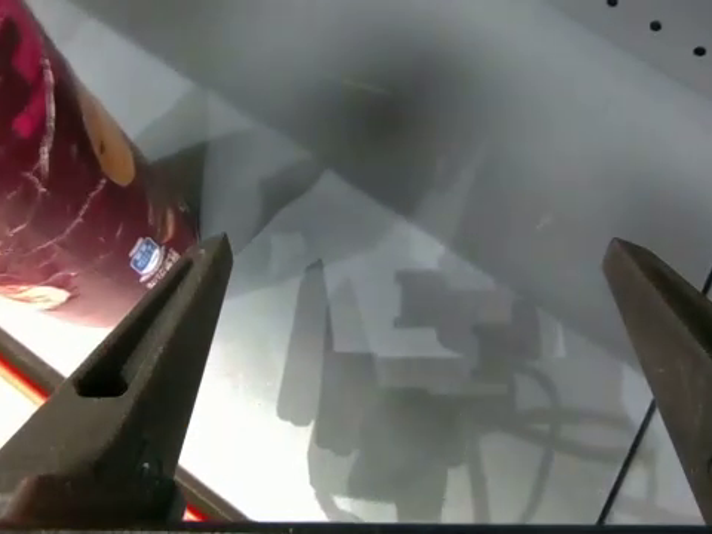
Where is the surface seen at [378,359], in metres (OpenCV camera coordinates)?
(0.010, 0.038, 0.201)

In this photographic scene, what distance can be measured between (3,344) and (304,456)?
0.13 m

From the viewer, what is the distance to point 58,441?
67mm

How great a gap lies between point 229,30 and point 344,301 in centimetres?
15.7

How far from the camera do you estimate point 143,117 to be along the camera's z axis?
232mm

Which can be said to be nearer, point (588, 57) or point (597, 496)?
point (597, 496)

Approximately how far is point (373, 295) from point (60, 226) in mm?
121

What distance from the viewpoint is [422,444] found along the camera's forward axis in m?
0.19

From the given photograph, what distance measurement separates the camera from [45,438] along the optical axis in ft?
0.22

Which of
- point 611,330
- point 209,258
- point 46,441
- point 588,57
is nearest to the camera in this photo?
point 46,441

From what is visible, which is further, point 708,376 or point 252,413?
point 252,413

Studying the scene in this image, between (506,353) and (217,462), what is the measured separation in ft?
0.41

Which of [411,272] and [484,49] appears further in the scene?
[484,49]

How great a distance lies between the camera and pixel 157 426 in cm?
8.1

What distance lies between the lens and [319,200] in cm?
22.1

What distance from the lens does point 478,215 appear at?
22.0 cm

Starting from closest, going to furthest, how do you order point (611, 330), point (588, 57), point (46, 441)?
point (46, 441) → point (611, 330) → point (588, 57)

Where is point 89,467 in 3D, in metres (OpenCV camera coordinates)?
(-0.034, 0.026, 0.064)

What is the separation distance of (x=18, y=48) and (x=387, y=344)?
15.2cm

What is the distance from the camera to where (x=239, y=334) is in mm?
203

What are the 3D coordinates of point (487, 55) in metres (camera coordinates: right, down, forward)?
(0.069, -0.111, 0.248)

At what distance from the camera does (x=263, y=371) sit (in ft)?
0.65
